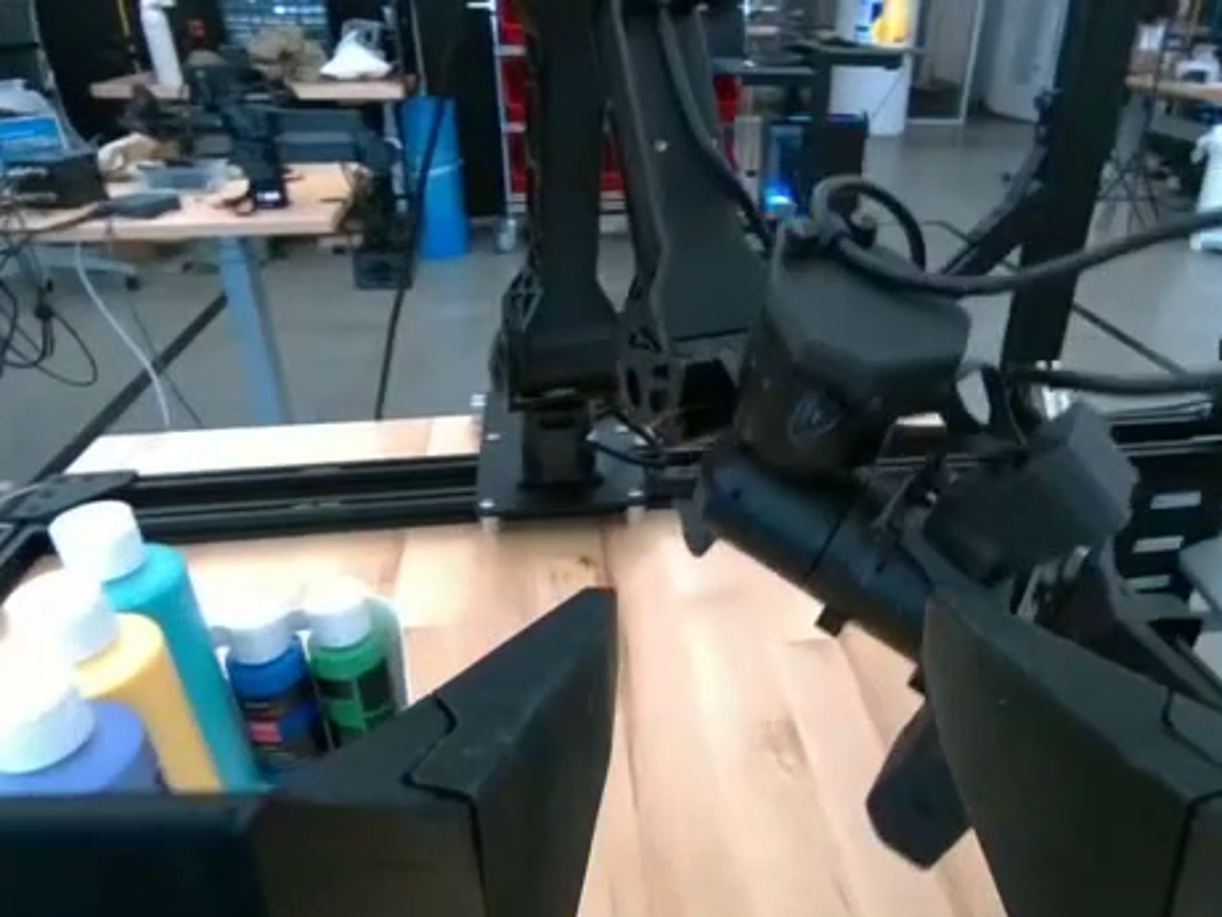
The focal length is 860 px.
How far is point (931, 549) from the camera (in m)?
0.298
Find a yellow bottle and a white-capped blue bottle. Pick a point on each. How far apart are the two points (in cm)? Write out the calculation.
Yellow bottle: at (112, 645), depth ~ 30.5 cm
White-capped blue bottle: at (141, 571), depth ~ 34.2 cm
Difference in the image plane ~ 2.6 cm
Depth difference = 34.2 - 30.5 = 3.7 cm
Straight-line distance = sqrt(difference in the image plane**2 + depth difference**2) = sqrt(2.6**2 + 3.7**2) = 4.5 cm
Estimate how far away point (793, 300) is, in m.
0.266
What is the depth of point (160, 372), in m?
2.897
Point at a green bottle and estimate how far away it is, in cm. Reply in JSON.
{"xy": [348, 640], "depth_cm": 38.5}
